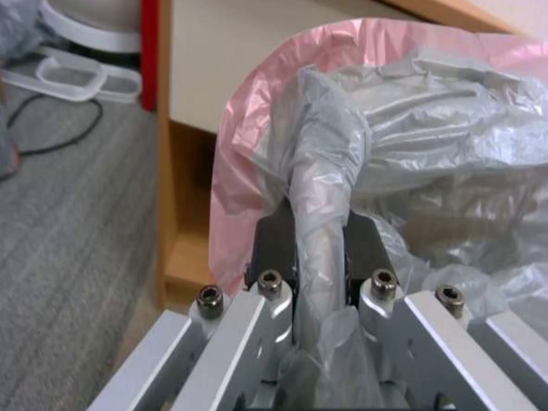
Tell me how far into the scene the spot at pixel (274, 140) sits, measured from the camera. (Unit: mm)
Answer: approximately 134 millimetres
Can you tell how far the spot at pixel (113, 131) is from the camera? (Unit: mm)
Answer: approximately 767 millimetres
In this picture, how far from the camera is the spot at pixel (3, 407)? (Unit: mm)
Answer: approximately 381 millimetres
